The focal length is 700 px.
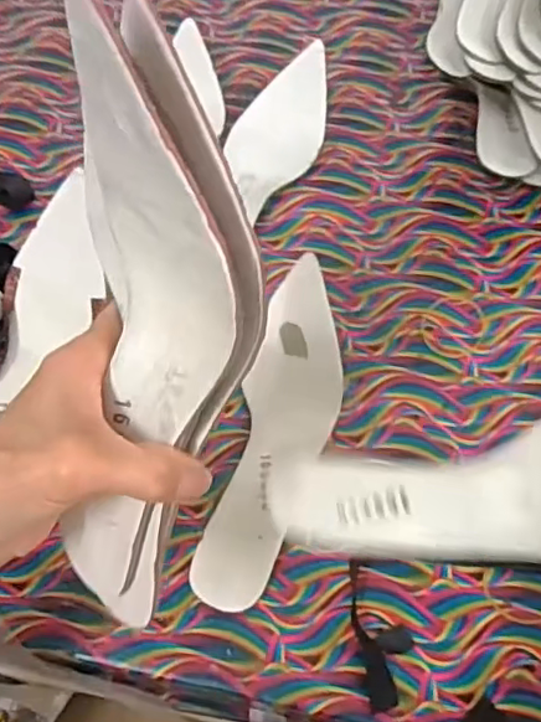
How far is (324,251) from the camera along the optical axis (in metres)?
0.609

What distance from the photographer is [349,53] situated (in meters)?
0.742

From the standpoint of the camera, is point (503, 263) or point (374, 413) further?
point (503, 263)

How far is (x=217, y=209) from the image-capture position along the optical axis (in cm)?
26.2

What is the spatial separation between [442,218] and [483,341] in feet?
0.420

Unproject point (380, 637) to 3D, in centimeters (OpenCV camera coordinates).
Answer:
(7.3, 18.3, 44.6)

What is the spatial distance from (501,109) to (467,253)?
0.141 meters

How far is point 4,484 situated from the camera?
26.2 cm

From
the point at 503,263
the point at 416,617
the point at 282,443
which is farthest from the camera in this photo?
the point at 503,263

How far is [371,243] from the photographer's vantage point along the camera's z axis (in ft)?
2.032

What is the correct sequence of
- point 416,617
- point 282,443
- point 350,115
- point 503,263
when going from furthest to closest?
1. point 350,115
2. point 503,263
3. point 282,443
4. point 416,617

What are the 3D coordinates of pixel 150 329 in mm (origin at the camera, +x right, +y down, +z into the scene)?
(-51, -12, 300)

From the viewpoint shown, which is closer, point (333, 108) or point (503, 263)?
point (503, 263)

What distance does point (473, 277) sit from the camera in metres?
0.596

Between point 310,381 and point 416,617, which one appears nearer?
point 416,617

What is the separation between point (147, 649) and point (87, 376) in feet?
0.761

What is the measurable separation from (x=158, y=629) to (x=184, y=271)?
274 mm

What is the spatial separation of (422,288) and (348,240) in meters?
0.079

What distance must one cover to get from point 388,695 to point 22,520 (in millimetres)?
275

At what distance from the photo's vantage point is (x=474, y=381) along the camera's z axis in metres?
0.549

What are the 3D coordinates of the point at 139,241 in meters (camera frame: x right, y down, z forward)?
(-0.053, -0.047, 0.293)

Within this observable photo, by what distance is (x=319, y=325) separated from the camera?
52.6cm

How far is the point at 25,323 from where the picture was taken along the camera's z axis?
49.1cm
